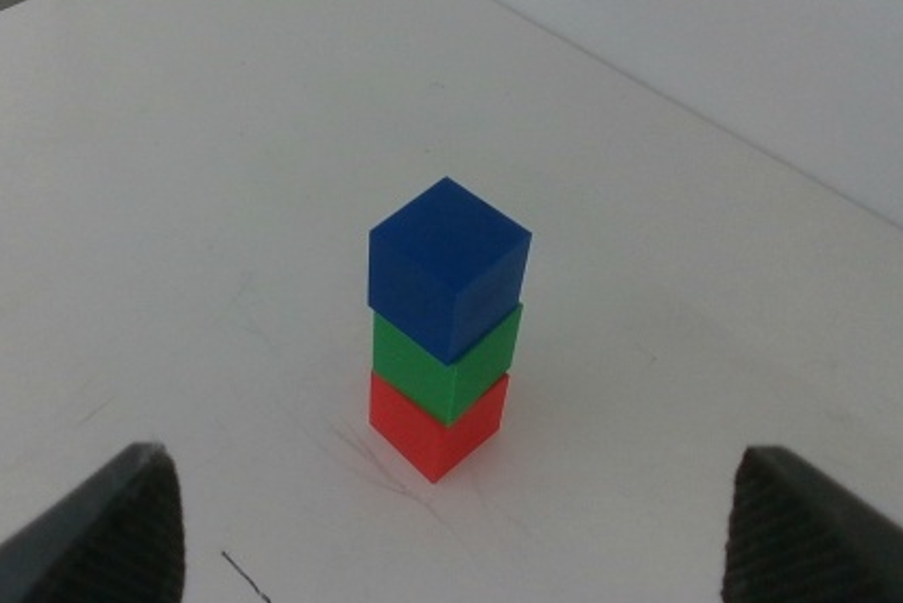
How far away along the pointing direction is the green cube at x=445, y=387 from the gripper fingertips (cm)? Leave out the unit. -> 29.3
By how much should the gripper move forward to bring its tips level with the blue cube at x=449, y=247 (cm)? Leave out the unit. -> 28.0
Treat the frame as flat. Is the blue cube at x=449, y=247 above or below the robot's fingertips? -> above
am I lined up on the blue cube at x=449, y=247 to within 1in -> no
